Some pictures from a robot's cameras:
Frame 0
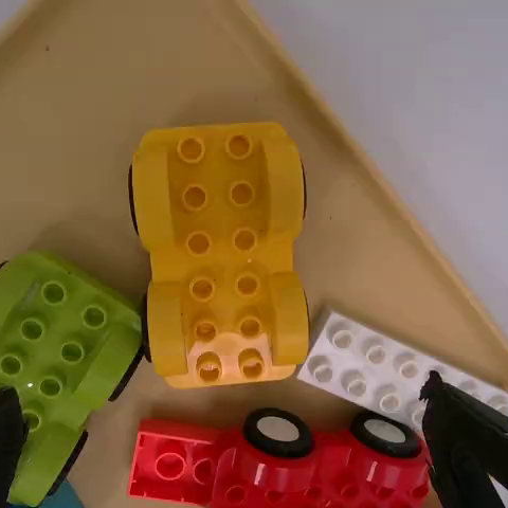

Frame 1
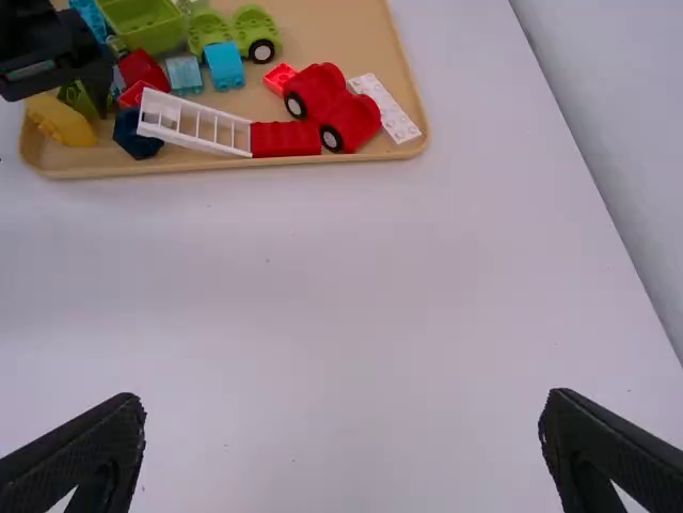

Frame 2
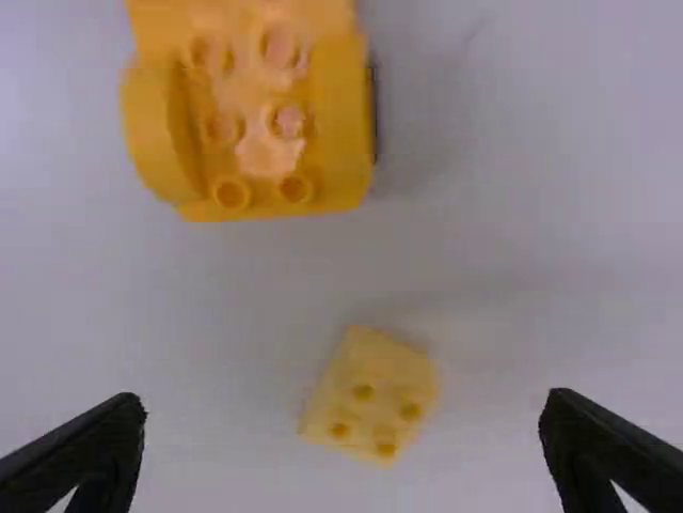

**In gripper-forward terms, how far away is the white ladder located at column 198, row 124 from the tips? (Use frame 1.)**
32.5 centimetres.

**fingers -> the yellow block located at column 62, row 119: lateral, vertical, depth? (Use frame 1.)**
Roughly 24.2 centimetres to the left, 2.7 centimetres up and 30.1 centimetres forward.

